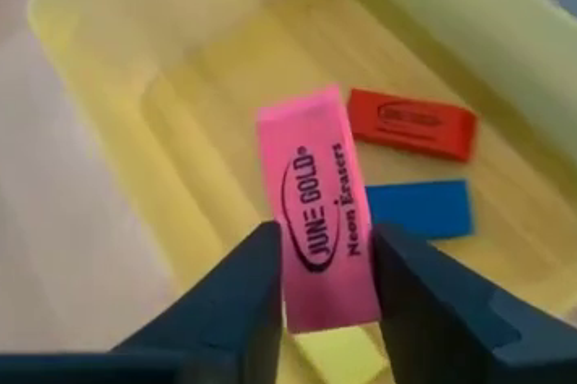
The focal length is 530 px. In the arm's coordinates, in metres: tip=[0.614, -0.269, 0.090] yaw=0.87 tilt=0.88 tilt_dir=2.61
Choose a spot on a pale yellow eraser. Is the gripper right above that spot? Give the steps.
Pale yellow eraser: pixel (339, 354)
Spot straight below the gripper: (335, 241)
Gap right in the picture ≈ -0.010 m
Gap up in the picture ≈ -0.010 m
Picture right, in the arm's axes = (cos(yaw), sin(yaw)) = (cos(0.87), sin(0.87)) = (0.645, 0.764)
Picture up, in the arm's axes = (-sin(yaw), cos(yaw)) = (-0.764, 0.645)
Move = gap right × picture right + gap up × picture up = -0.010 × (0.645, 0.764) + (-0.010) × (-0.764, 0.645) = (0.001, -0.014) m
New position = tip + move = (0.614, -0.269) + (0.001, -0.014) = (0.615, -0.283) m
Distance to move = √(0.001² + (-0.014)²) = 0.014 m
Lined up (within 0.02 m)? 0.014 < 0.02, so yes
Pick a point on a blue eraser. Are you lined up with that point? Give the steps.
Blue eraser: pixel (418, 208)
Spot straight below the gripper: (335, 241)
Gap right in the picture ≈ 0.022 m
Gap up in the picture ≈ 0.036 m
Picture right, in the arm's axes = (cos(yaw), sin(yaw)) = (cos(0.87), sin(0.87)) = (0.645, 0.764)
Picture up, in the arm's axes = (-sin(yaw), cos(yaw)) = (-0.764, 0.645)
Move = gap right × picture right + gap up × picture up = 0.022 × (0.645, 0.764) + 0.036 × (-0.764, 0.645) = (-0.013, 0.040) m
New position = tip + move = (0.614, -0.269) + (-0.013, 0.040) = (0.601, -0.229) m
Distance to move = √((-0.013)² + 0.040²) = 0.042 m
Lined up (within 0.02 m)? 0.042 ≥ 0.02, so no
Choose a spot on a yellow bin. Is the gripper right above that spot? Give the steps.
Yellow bin: pixel (566, 136)
Spot straight below the gripper: (335, 241)
Gap right in the picture ≈ 0.070 m
Gap up in the picture ≈ 0.050 m
Picture right, in the arm's axes = (cos(yaw), sin(yaw)) = (cos(0.87), sin(0.87)) = (0.645, 0.764)
Picture up, in the arm's axes = (-sin(yaw), cos(yaw)) = (-0.764, 0.645)
Move = gap right × picture right + gap up × picture up = 0.070 × (0.645, 0.764) + 0.050 × (-0.764, 0.645) = (0.007, 0.086) m
New position = tip + move = (0.614, -0.269) + (0.007, 0.086) = (0.621, -0.183) m
Distance to move = √(0.007² + 0.086²) = 0.086 m
Lined up (within 0.02 m)? 0.086 ≥ 0.02, so no
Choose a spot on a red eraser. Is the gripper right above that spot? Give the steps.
Red eraser: pixel (412, 123)
Spot straight below the gripper: (335, 241)
Gap right in the picture ≈ 0.024 m
Gap up in the picture ≈ 0.070 m
Picture right, in the arm's axes = (cos(yaw), sin(yaw)) = (cos(0.87), sin(0.87)) = (0.645, 0.764)
Picture up, in the arm's axes = (-sin(yaw), cos(yaw)) = (-0.764, 0.645)
Move = gap right × picture right + gap up × picture up = 0.024 × (0.645, 0.764) + 0.070 × (-0.764, 0.645) = (-0.038, 0.063) m
New position = tip + move = (0.614, -0.269) + (-0.038, 0.063) = (0.576, -0.206) m
Distance to move = √((-0.038)² + 0.063²) = 0.074 m
Lined up (within 0.02 m)? 0.074 ≥ 0.02, so no
